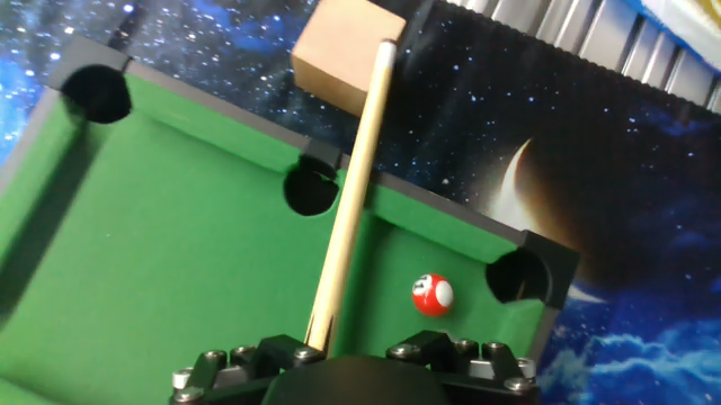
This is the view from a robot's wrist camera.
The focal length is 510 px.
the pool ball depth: 30.1 centimetres
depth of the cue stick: 30.3 centimetres
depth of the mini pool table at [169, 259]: 31.7 centimetres
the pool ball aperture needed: 2.4 centimetres
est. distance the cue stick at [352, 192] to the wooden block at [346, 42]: 10.9 centimetres
